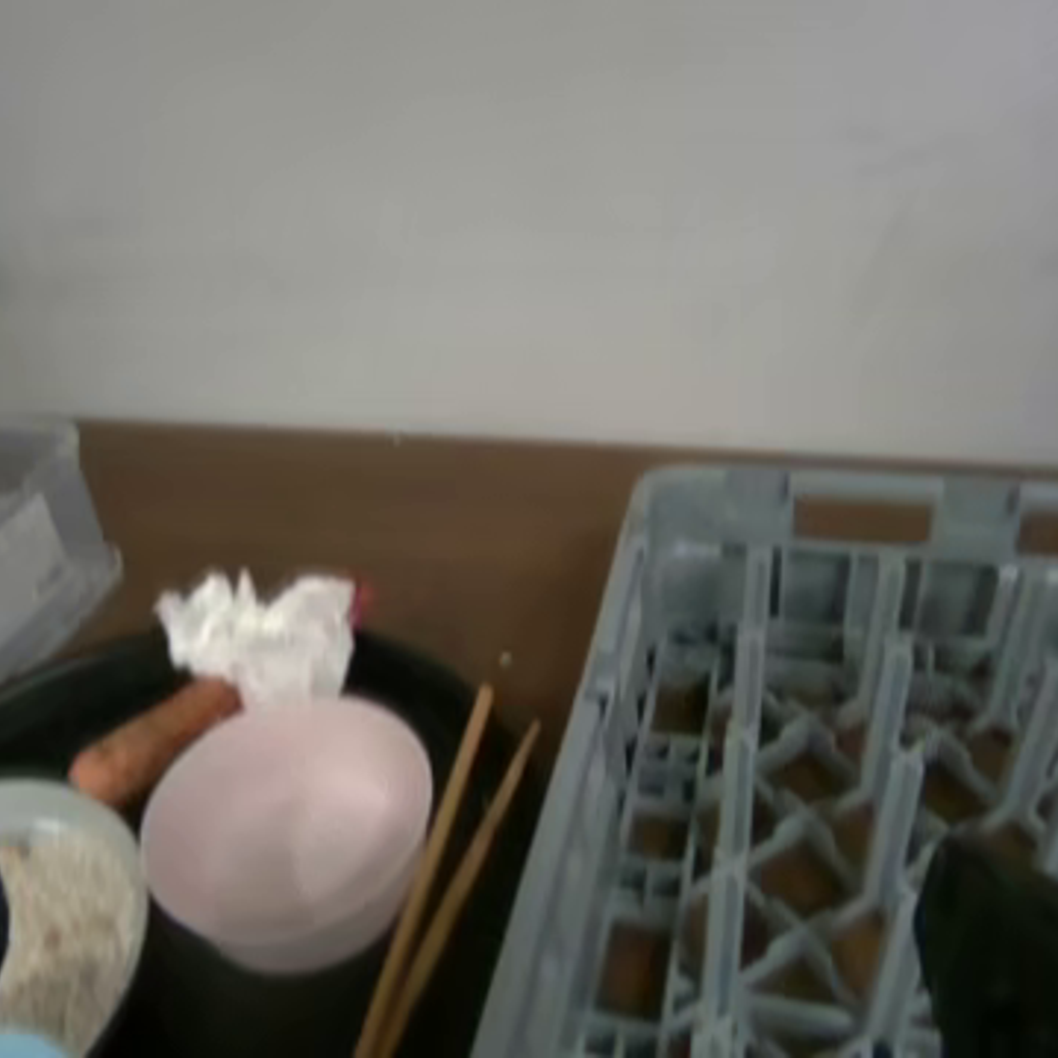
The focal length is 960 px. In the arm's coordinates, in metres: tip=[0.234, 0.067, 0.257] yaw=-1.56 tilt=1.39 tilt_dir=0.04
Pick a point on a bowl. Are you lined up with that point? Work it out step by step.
Bowl: pixel (289, 806)
Where the gripper would land if lowered straight down: below the picture
Error right in the picture ~ -0.110 m
Error up in the picture ~ 0.222 m
Picture right, in the arm's axes = (cos(yaw), sin(yaw)) = (cos(-1.56), sin(-1.56)) = (0.011, -1.000)
Picture up, in the arm's axes = (-sin(yaw), cos(yaw)) = (1.000, 0.011)
Move = error right * picture right + error up * picture up = -0.110 * (0.011, -1.000) + 0.222 * (1.000, 0.011) = (0.221, 0.112) m
New position = tip + move = (0.234, 0.067) + (0.221, 0.112) = (0.455, 0.179) m
Distance to move = sqrt(0.221**2 + 0.112**2) = 0.248 m
Lined up (within 0.02 m)? 0.248 >= 0.02, so no
